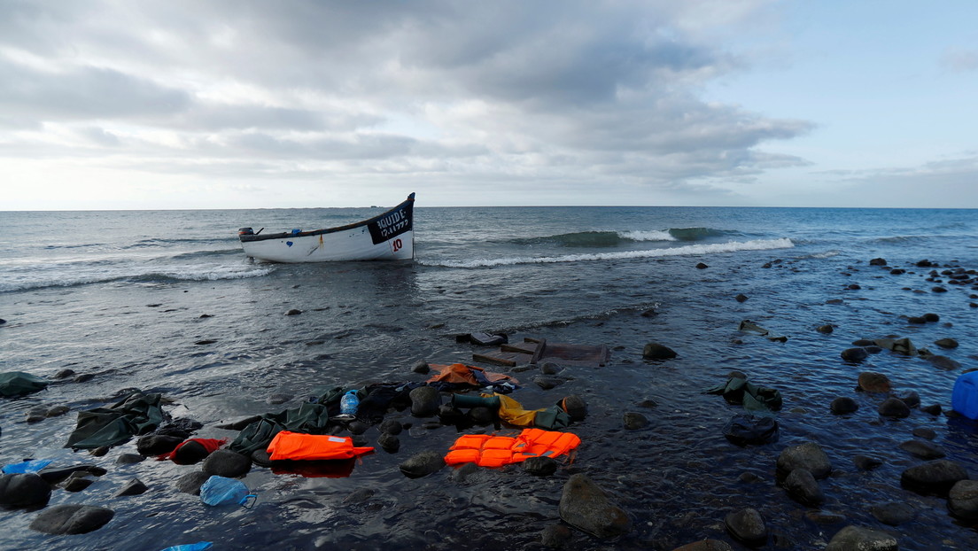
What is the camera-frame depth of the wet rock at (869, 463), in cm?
534.4
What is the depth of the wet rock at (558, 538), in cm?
421.9
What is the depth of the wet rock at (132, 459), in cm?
578.1
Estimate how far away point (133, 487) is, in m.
5.12
